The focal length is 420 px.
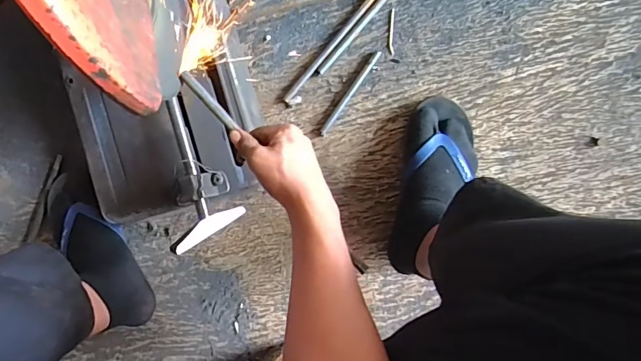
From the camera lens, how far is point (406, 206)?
0.584 meters

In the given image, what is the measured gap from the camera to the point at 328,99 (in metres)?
0.654

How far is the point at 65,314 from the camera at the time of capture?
45.5 centimetres

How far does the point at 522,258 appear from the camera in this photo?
0.288m

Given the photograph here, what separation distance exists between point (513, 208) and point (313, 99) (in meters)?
0.371

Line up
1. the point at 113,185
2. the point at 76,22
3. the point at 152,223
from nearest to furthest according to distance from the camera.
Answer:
the point at 76,22
the point at 113,185
the point at 152,223

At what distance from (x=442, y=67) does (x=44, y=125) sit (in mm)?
647

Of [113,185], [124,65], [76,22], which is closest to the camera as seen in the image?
[76,22]

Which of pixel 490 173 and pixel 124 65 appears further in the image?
pixel 490 173

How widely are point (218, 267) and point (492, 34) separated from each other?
0.559 metres

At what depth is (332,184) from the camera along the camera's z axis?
65.8cm

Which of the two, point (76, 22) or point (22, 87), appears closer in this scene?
point (76, 22)

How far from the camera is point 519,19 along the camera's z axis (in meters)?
0.632

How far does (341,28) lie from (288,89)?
0.124 meters

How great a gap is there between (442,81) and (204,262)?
0.472m

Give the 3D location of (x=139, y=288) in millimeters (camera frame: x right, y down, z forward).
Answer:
(-273, 162, 623)

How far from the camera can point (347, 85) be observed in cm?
65.0

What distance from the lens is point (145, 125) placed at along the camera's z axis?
0.602 meters

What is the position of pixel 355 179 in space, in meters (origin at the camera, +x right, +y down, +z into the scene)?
(0.055, -0.001, 0.655)

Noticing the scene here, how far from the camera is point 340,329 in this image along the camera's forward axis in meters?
0.319

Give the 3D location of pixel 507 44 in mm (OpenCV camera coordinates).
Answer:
(282, -205, 634)

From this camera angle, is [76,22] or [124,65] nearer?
[76,22]

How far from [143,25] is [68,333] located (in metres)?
0.357
